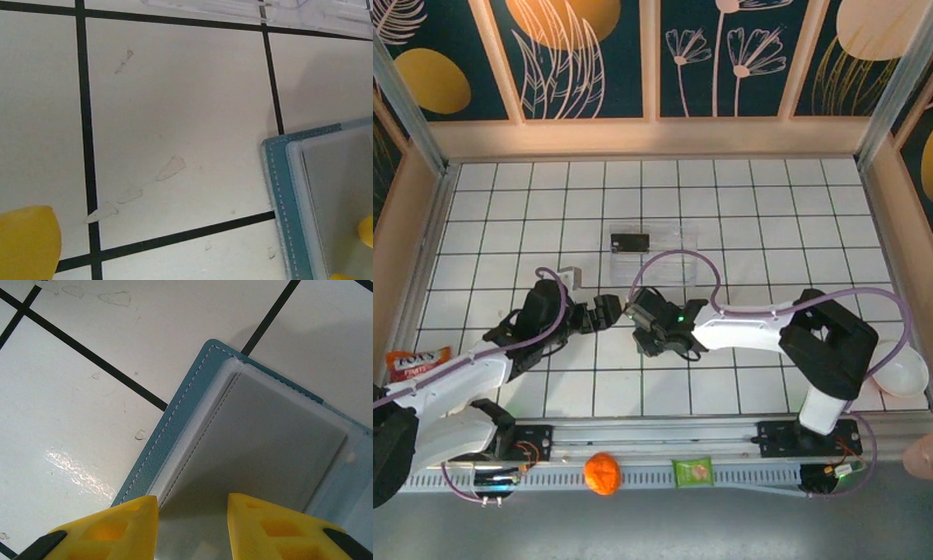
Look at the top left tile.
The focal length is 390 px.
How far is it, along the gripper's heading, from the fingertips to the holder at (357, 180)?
10.6 cm
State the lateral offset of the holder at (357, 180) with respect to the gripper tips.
right: 6.1 cm
